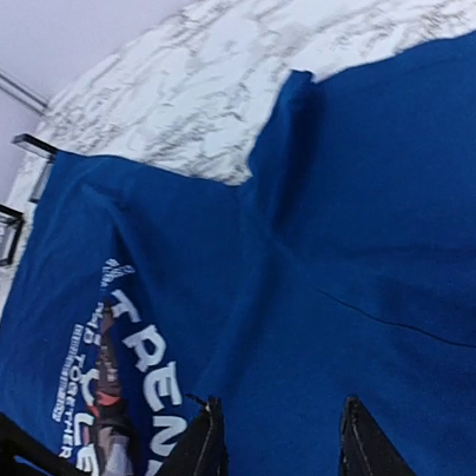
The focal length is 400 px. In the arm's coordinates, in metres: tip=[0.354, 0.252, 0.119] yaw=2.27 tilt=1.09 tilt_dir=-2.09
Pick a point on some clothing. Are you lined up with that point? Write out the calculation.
Clothing: pixel (404, 232)
Going straight down, the gripper lands at: (393, 412)
Offset right in the picture ≈ 0.017 m
Offset up in the picture ≈ 0.084 m
Picture right, in the arm's axes = (cos(yaw), sin(yaw)) = (cos(2.27), sin(2.27)) = (-0.644, 0.765)
Picture up, in the arm's axes = (-sin(yaw), cos(yaw)) = (-0.765, -0.644)
Move = offset right × picture right + offset up × picture up = 0.017 × (-0.644, 0.765) + 0.084 × (-0.765, -0.644) = (-0.075, -0.041) m
Target = tip + move = (0.354, 0.252) + (-0.075, -0.041) = (0.279, 0.211) m
Length of the move = √((-0.075)² + (-0.041)²) = 0.085 m
Lined up (within 0.02 m)? 0.085 ≥ 0.02, so no
